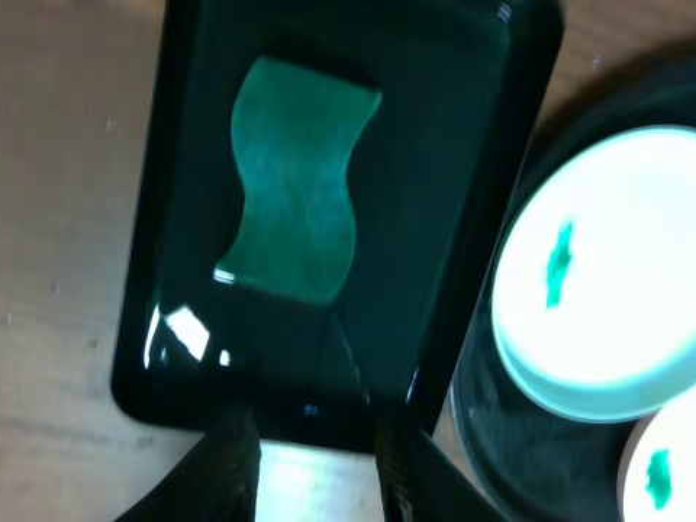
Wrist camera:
### Which is nearer to us in this shot, the point at (74, 296) or the point at (557, 496)?
point at (74, 296)

### Guess how far the point at (135, 437) is from the lens. (in centimeters) Number only.
29.5

### what is distance of the point at (329, 380) to the camera
(in centimeters) Number only.
30.6

### The point at (48, 174) and the point at (602, 247): which one is nearer to the camera?
point at (48, 174)

### Camera distance of the point at (618, 197) in centimeters? Number only.
30.5

